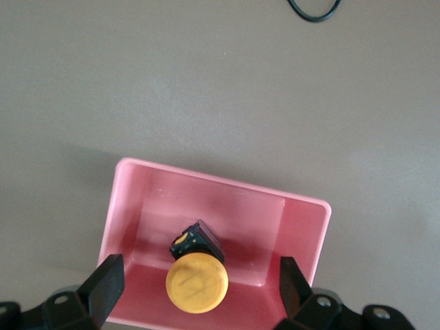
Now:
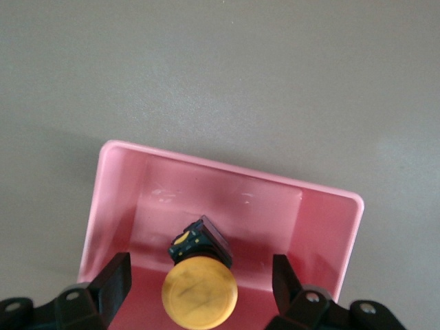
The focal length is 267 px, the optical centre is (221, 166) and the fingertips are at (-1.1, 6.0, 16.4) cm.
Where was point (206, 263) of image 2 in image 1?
[202, 258]
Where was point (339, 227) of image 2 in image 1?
[312, 229]
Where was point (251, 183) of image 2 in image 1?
[241, 192]
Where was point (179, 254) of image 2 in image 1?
[179, 252]
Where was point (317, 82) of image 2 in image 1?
[298, 105]
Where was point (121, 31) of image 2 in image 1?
[128, 61]
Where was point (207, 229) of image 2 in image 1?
[203, 232]
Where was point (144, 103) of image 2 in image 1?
[148, 122]
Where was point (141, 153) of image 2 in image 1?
[149, 168]
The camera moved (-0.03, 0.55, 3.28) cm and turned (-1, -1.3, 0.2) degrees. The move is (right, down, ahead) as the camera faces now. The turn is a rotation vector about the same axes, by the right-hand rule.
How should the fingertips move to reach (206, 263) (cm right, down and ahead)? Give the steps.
In image 1: (202, 258)
Lens distortion: small
With the camera's turn undone = (202, 258) rotated by (1, 1.3, -0.2) degrees = (208, 253)
Parallax in y = 253 - 263 = -10 px
Pixels from centre = 253 - 166 = 87 px
Depth = (focal length * move down - pixels from centre * move ahead) / parallax = (267 * 0.55 - 87 * 3.28) / (-10) = (146.85 - 285.36) / (-10) = -138.51 / (-10) = 13.9 cm
Right of the camera = (x - centre x) * depth / focal length = (206 - 221) * 13.9 / 267 = -0.8 cm
Down from the camera = (y - centre y) * depth / focal length = (263 - 166) * 13.9 / 267 = 5.0 cm
From the fingertips = (right, down, depth) - fingertips = (-0.8, 5.0, 13.9) - (-1.1, 6.0, 16.4) = (0.3, -1.0, -2.5) cm
Between the fingers? maybe
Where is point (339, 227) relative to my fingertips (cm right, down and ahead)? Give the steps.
In image 1: (312, 229)
Lens distortion: small
With the camera's turn undone = (312, 229) rotated by (1, 1.3, -0.2) degrees = (319, 224)
Parallax in x = 319 - 339 = -20 px
Pixels from centre = 319 - 221 = 98 px
Depth = (focal length * move right - pixels from centre * move ahead) / parallax = (267 * (-0.03) - 98 * 3.28) / (-20) = (-8.01 - 321.44) / (-20) = -329.45 / (-20) = 16.5 cm
Right of the camera = (x - centre x) * depth / focal length = (339 - 221) * 16.5 / 267 = 7.3 cm
Down from the camera = (y - centre y) * depth / focal length = (227 - 166) * 16.5 / 267 = 3.8 cm
From the fingertips = (right, down, depth) - fingertips = (7.3, 3.8, 16.5) - (-1.1, 6.0, 16.4) = (8.4, -2.2, 0.1) cm
Between the fingers? no
